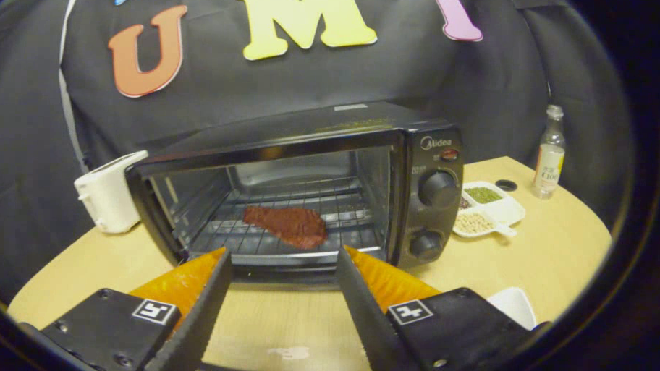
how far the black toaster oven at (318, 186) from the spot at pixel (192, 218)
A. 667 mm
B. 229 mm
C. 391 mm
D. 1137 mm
B. 229 mm
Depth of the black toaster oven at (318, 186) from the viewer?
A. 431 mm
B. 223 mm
A. 431 mm
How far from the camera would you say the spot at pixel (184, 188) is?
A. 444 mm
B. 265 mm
B. 265 mm
